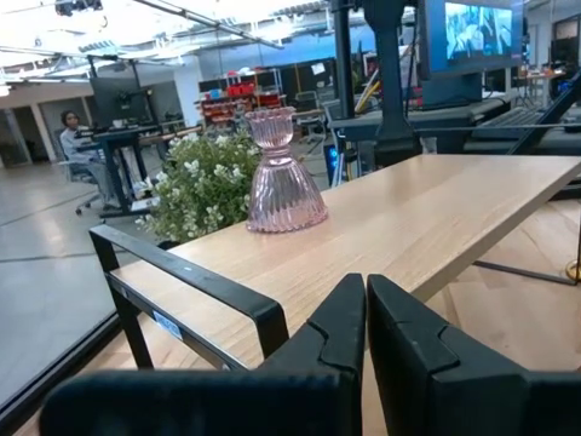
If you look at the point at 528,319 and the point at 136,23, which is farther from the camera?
the point at 136,23

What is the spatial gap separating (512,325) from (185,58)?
12.428 ft

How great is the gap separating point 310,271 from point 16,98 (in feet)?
15.40

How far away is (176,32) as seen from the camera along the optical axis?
11.634 ft

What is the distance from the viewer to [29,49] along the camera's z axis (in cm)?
369.1

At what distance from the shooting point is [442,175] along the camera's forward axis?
1.279ft

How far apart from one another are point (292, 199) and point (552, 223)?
0.50 m

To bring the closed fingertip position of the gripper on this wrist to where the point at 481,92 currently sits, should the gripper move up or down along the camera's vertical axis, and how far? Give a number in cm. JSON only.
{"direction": "up", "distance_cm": 38.1}

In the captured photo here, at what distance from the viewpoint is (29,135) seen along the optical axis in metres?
4.09

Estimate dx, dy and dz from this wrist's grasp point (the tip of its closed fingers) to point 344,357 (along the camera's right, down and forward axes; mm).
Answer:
(-12, 2, -47)

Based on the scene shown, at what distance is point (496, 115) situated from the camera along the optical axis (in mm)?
1012

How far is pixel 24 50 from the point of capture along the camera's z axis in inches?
145.73

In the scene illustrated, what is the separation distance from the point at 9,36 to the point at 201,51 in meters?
1.67

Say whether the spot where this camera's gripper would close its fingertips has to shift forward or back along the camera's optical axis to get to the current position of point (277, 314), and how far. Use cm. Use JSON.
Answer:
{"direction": "forward", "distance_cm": 4.4}

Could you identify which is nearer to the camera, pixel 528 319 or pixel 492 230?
pixel 492 230

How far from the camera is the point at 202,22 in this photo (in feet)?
11.38

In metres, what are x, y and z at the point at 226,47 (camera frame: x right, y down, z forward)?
(-0.555, -1.515, 3.567)

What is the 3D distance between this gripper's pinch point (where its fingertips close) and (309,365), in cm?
5.2

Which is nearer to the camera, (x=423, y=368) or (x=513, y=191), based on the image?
(x=423, y=368)

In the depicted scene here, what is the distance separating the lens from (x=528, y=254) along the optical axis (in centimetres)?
51.7

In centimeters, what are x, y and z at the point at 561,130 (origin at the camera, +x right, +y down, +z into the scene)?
(54.2, -17.6, 73.2)

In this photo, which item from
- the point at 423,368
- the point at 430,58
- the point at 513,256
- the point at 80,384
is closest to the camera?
the point at 80,384

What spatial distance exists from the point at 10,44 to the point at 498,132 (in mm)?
4292

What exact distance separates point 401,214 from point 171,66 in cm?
381.8

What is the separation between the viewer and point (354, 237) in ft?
0.91

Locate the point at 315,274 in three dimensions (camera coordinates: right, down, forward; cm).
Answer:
(1.6, 3.4, 23.7)

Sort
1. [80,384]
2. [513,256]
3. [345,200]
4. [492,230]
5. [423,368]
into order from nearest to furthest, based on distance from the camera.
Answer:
[80,384] → [423,368] → [492,230] → [345,200] → [513,256]
